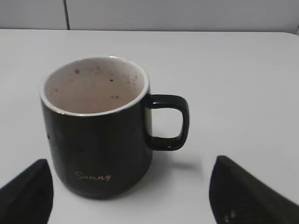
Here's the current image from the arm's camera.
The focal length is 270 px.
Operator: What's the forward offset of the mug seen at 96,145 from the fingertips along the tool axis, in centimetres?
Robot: 6 cm ahead.
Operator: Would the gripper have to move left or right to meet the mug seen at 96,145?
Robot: I'm going with left.
